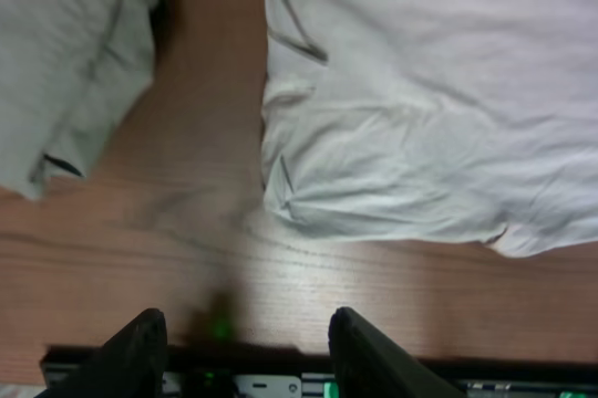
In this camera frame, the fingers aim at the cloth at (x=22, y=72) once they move up.
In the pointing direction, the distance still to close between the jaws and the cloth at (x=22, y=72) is 14.5 centimetres.
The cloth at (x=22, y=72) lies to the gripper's left.
